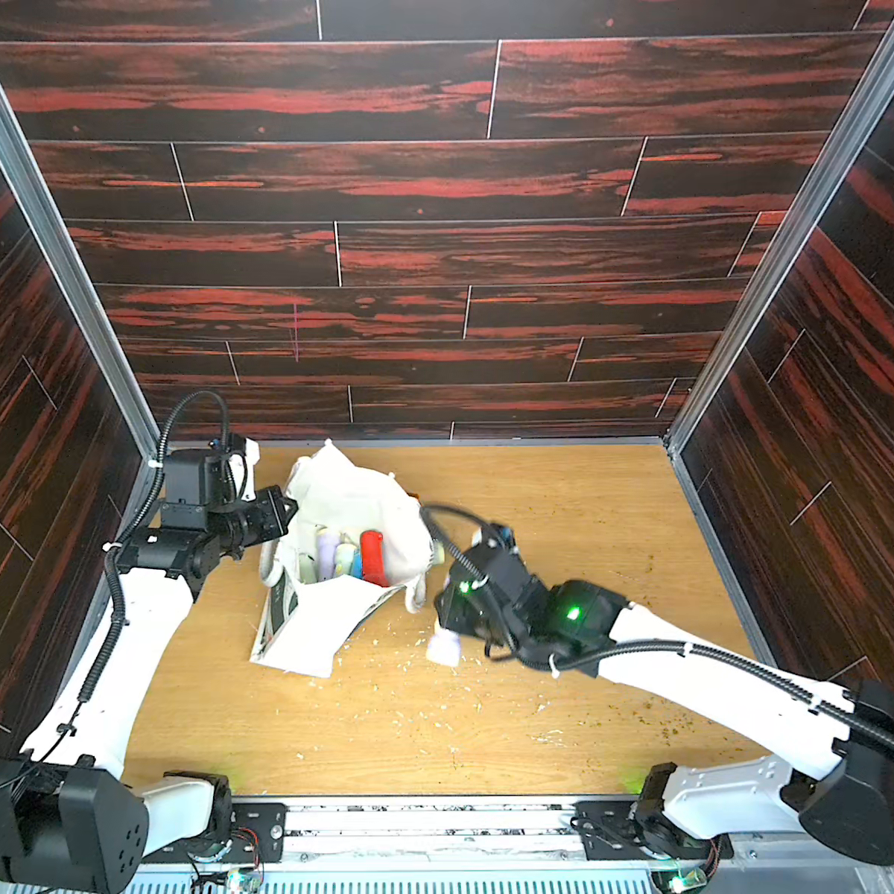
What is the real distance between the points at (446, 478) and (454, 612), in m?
0.528
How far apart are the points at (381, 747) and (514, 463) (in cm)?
64.5
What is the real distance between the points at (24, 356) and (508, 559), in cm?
77.8
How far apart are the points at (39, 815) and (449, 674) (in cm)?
59.9
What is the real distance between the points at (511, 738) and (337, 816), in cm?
28.0
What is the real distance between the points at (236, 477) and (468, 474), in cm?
62.4
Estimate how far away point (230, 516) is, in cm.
65.1
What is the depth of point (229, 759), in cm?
81.8
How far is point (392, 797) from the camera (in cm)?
79.4
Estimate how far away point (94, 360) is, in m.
1.038
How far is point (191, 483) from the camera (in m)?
0.579
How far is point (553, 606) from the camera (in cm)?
54.3
